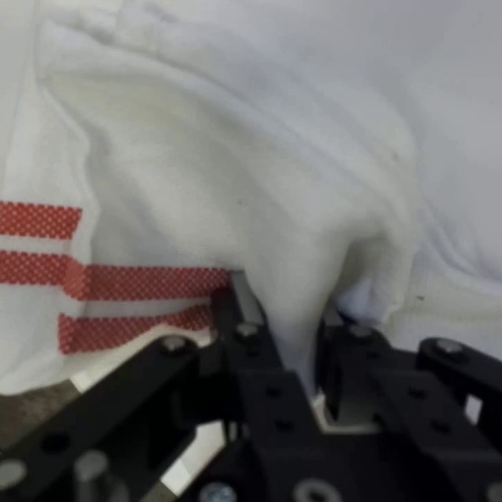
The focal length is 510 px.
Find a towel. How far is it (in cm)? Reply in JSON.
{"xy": [202, 166], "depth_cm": 15.4}
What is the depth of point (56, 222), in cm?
16.0
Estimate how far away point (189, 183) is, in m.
0.156
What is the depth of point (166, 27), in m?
0.143
